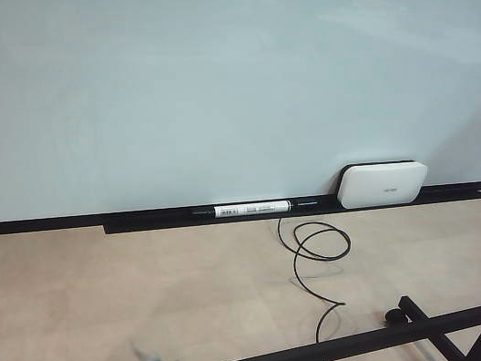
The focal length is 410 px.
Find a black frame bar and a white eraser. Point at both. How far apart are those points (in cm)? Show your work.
Black frame bar: at (316, 352), depth ≈ 79.5 cm
White eraser: at (382, 183), depth ≈ 56.3 cm
Difference in the image plane ≈ 30.9 cm
Depth difference = 79.5 − 56.3 = 23.2 cm
Distance = √(difference in the image plane² + depth difference²) = √(30.9² + 23.2²) = 38.6 cm
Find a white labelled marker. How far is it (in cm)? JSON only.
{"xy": [250, 209], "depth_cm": 54.0}
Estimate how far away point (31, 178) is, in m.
0.446
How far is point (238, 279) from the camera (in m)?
1.438
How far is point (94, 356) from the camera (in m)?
1.131
